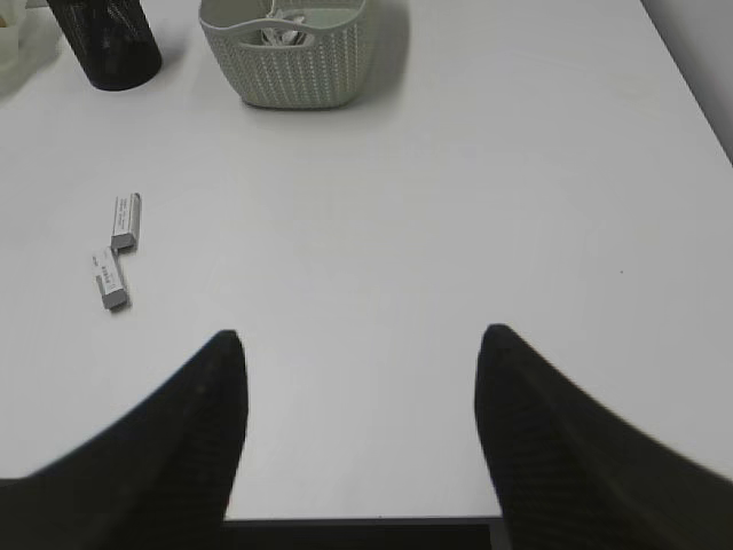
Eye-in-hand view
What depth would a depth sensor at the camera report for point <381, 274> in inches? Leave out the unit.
16.0

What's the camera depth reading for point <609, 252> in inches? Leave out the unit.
15.9

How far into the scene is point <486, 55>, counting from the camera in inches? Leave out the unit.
22.0

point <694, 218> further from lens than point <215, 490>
yes

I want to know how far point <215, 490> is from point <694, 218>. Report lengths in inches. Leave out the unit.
16.5

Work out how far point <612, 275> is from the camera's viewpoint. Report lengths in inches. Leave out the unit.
15.4

